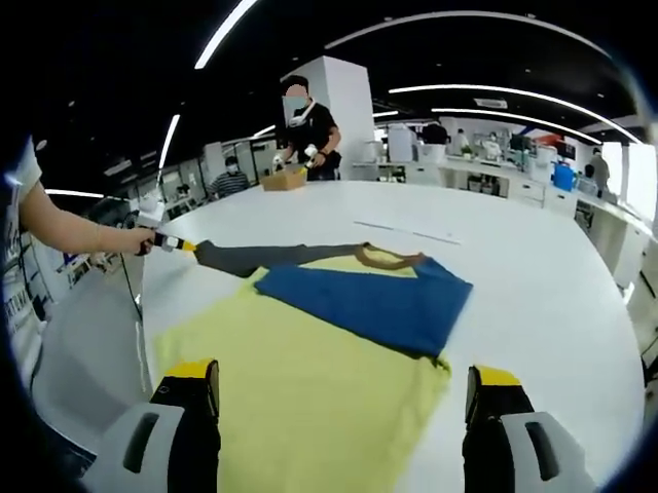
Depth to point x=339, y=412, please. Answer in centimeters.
16.7cm

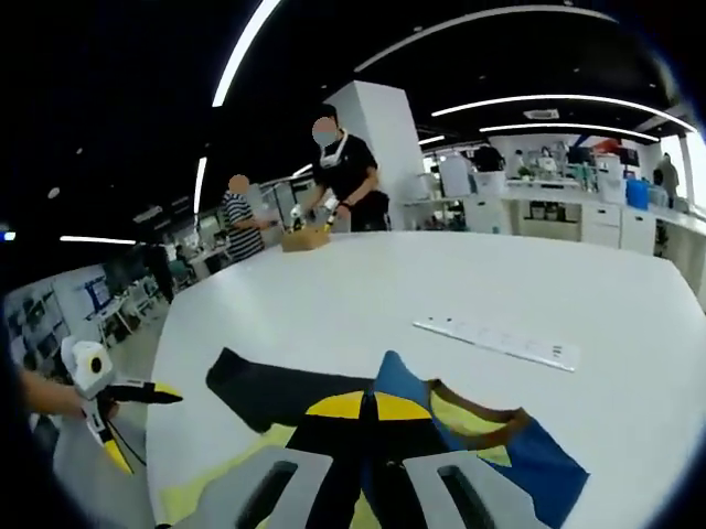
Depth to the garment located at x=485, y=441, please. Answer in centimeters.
17.7cm

